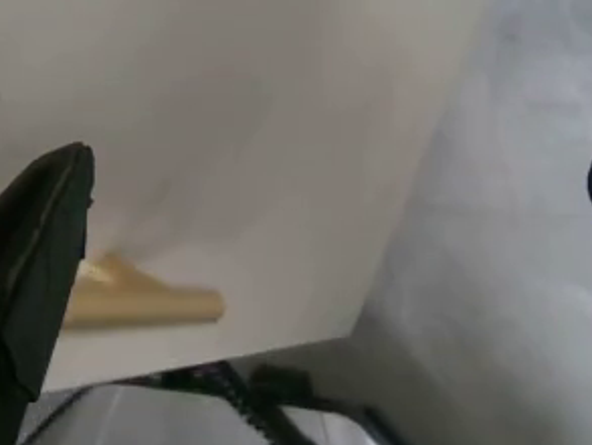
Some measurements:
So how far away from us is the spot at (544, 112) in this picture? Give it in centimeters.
72.3
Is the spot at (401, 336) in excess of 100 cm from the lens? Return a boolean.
false
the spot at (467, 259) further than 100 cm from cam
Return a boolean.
false
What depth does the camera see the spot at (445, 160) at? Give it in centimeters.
75.0
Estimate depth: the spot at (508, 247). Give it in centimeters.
71.6
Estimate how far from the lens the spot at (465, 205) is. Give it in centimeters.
73.5
